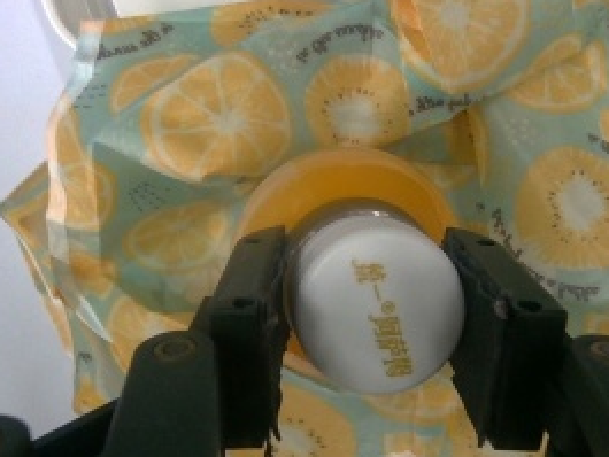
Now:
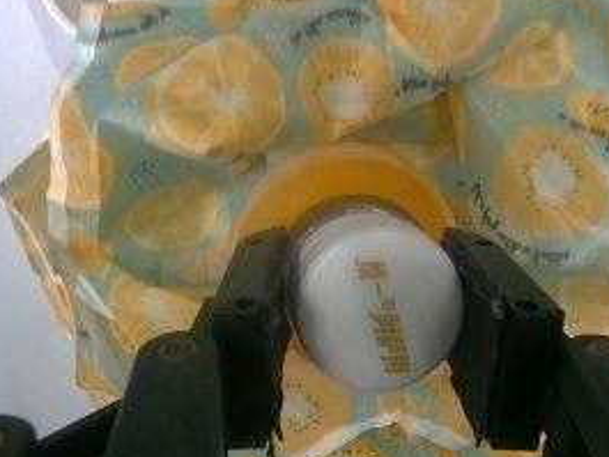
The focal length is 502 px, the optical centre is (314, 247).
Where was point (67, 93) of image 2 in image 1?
[64, 113]
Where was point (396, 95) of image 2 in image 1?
[410, 115]
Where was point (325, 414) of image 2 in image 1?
[329, 452]
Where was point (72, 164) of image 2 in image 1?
[70, 185]
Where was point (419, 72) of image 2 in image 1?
[435, 91]
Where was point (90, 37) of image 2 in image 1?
[89, 55]
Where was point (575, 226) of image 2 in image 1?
[605, 258]
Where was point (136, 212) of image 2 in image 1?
[140, 232]
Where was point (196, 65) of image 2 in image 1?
[195, 85]
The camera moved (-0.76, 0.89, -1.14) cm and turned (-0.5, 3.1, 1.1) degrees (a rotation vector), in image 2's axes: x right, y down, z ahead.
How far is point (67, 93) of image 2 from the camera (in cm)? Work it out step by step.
Match in image 1: (64, 113)
Lens distortion: small
With the camera's turn undone = (64, 113) rotated by (0.5, -3.1, -1.1) degrees = (26, 110)
Disparity in x = 26 - 67 = -41 px
Pixels from centre = 26 - 314 = -288 px
Depth = (focal length × move right - pixels from centre × move ahead) / disparity = (502 × (-0.76) - (-288) × (-1.14)) / (-41) = (-381.52 - 328.32) / (-41) = -709.84 / (-41) = 17.3 cm
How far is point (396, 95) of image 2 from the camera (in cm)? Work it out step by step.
Match in image 1: (410, 115)
Lens distortion: small
With the camera's turn undone = (410, 115) rotated by (0.5, -3.1, -1.1) degrees = (380, 110)
Disparity in x = 380 - 396 = -16 px
Pixels from centre = 380 - 314 = 66 px
Depth = (focal length × move right - pixels from centre × move ahead) / disparity = (502 × (-0.76) - 66 × (-1.14)) / (-16) = (-381.52 - (-75.24)) / (-16) = -306.28 / (-16) = 19.1 cm
